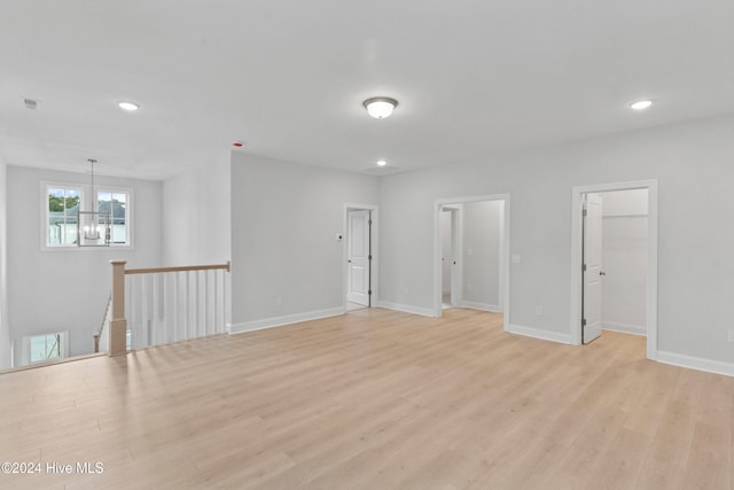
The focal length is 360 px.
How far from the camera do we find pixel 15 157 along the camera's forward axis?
19.2 ft

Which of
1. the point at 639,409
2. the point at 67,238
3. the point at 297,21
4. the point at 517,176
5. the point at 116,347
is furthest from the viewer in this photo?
the point at 67,238

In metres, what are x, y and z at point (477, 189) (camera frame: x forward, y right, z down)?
(5.75, 1.77, -0.88)

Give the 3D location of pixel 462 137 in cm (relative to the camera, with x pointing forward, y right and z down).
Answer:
(458, 122, -137)

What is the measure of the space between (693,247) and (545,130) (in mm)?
2022

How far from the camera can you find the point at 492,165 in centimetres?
557

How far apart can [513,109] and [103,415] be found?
449cm

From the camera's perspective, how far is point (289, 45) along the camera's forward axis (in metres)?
2.42

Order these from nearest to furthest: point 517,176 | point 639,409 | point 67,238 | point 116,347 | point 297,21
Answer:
1. point 297,21
2. point 639,409
3. point 116,347
4. point 517,176
5. point 67,238

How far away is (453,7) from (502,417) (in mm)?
2849

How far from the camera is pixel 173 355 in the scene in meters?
4.28

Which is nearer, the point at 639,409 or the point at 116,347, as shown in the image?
the point at 639,409

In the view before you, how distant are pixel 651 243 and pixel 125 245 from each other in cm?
922

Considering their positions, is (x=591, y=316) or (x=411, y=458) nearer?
(x=411, y=458)

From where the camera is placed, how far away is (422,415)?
2818 mm

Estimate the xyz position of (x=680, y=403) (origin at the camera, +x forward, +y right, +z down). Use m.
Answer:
(3.05, 2.66, 1.34)

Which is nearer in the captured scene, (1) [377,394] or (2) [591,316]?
(1) [377,394]

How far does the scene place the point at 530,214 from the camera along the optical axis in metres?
5.16

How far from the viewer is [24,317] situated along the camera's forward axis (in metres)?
6.64

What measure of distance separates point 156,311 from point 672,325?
21.0ft

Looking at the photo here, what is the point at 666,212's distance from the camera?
4.05 metres

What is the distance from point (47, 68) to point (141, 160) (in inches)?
138

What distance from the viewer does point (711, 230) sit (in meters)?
3.80
